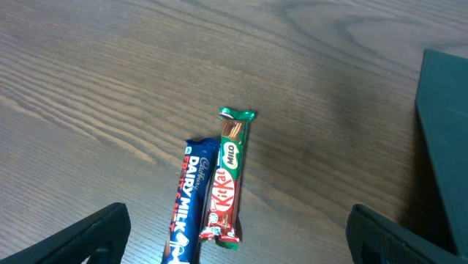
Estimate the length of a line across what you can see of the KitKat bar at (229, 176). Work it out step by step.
Physical size ≈ 13.7 cm
Edge pixels: (218, 244), (240, 110)
Size in the image = √((240 − 218)² + (244 − 110)²) = 136 px
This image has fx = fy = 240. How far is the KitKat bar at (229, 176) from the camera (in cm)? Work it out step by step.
Distance from the camera = focal length × physical size ÷ size in the image = 240 × 13.7 ÷ 136 = 24.2 cm
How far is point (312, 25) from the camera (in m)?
0.315
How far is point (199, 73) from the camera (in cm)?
30.1
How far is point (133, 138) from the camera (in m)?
0.278
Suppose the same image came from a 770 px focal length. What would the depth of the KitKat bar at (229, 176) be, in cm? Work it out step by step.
Distance from the camera = focal length × physical size ÷ size in the image = 770 × 13.7 ÷ 136 = 77.6 cm
